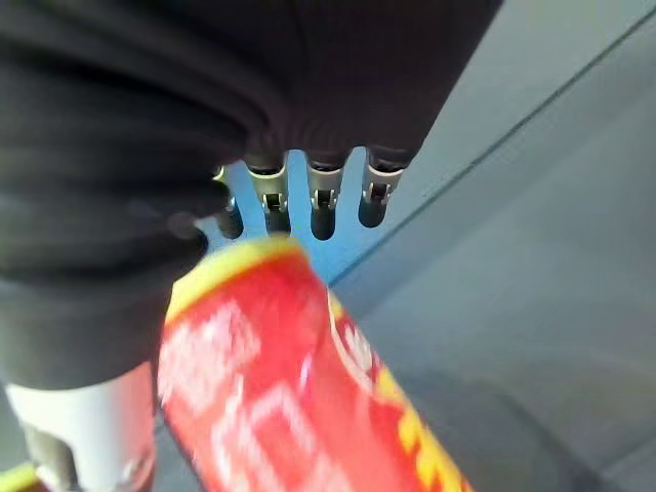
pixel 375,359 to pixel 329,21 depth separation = 5.1 cm
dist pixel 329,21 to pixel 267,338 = 8.1 cm
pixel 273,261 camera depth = 10.8 cm
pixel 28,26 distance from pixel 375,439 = 11.1 cm
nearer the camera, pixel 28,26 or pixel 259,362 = pixel 28,26
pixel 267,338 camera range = 10.0 cm
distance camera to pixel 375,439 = 9.4 cm
